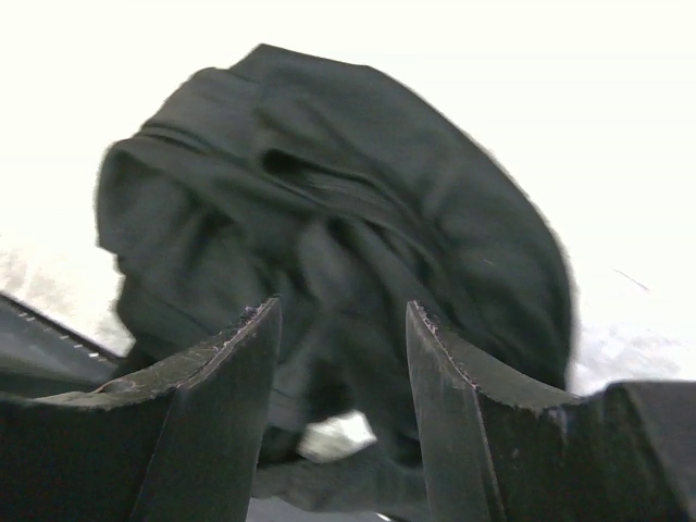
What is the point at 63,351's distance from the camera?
276 millimetres

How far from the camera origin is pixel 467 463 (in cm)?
6.7

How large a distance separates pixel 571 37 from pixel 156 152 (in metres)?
0.20

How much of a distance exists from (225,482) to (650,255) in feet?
0.68

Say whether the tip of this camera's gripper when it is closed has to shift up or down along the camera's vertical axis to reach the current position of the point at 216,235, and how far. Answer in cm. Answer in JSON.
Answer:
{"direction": "up", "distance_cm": 3.0}

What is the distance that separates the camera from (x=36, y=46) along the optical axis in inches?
10.52

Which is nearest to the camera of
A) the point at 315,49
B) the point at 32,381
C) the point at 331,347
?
the point at 331,347

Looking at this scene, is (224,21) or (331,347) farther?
(224,21)

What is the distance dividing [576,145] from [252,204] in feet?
0.51

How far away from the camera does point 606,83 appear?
199mm

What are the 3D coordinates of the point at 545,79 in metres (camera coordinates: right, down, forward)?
(0.091, -0.087, 0.205)

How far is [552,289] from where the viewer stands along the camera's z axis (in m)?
0.19

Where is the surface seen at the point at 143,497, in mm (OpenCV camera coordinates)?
(-31, 35, 62)

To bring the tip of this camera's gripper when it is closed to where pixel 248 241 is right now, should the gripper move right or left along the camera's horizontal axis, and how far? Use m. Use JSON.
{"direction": "left", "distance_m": 0.044}

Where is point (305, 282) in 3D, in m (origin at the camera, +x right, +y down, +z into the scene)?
(-0.023, 0.010, 0.190)

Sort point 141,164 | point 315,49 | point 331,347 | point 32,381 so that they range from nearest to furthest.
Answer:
1. point 331,347
2. point 141,164
3. point 315,49
4. point 32,381

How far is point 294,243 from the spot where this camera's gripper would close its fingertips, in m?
0.06

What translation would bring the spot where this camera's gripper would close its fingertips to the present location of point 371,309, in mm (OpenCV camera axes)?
(12, 4, 39)

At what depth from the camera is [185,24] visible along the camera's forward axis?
0.24 meters

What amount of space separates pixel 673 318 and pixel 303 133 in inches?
7.74

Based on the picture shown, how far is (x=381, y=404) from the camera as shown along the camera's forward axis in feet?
0.61

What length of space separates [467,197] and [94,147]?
8.97 inches

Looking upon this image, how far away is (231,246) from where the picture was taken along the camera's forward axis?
19.9 cm

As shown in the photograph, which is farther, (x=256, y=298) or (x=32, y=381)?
(x=32, y=381)

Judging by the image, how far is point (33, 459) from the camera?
4.2 centimetres

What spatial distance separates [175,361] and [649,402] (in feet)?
0.28

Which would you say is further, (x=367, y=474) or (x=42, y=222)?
(x=42, y=222)
